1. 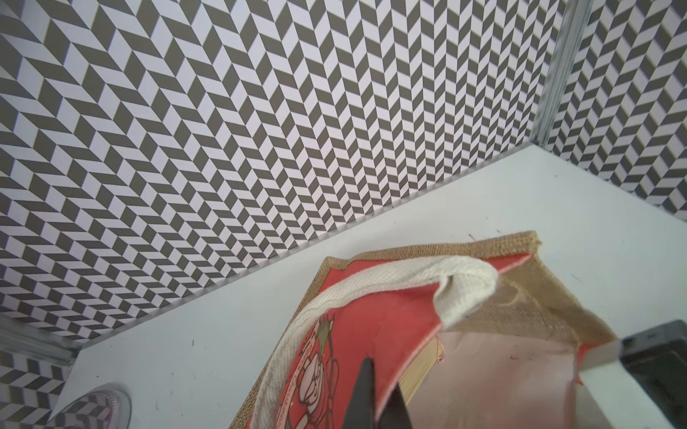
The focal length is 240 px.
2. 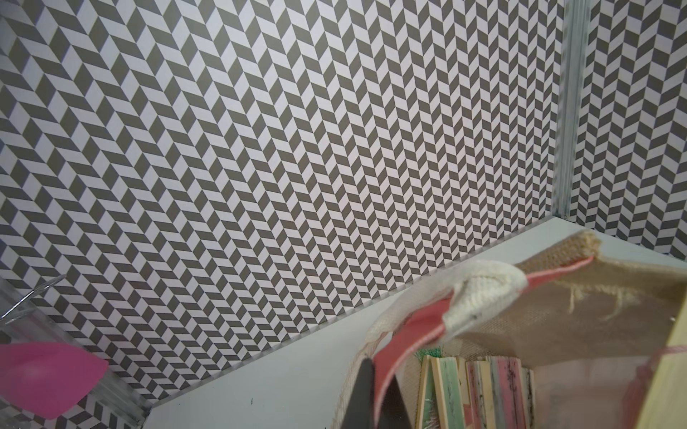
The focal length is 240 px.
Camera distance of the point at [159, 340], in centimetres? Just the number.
50.7
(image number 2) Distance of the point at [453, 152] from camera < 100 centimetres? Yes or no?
Yes.
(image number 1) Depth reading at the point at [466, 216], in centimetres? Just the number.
51.4
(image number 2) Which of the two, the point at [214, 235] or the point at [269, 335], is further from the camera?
point at [269, 335]
